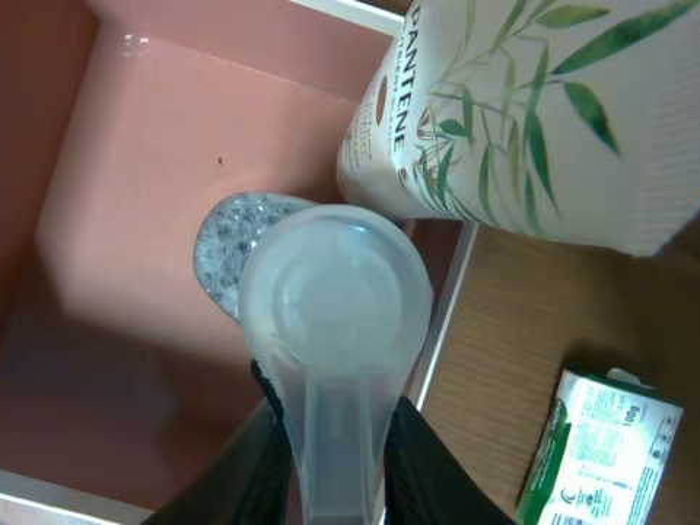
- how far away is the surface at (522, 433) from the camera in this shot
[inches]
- 10.3 in
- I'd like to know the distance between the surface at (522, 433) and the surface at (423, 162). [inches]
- 8.5 in
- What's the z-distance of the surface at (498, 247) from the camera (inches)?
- 10.2 in
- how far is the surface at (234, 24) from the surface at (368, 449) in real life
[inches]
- 7.2 in
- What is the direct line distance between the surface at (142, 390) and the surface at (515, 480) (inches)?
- 8.1 in
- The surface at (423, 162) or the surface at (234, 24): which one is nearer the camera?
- the surface at (423, 162)
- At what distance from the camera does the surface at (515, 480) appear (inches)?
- 10.3 in
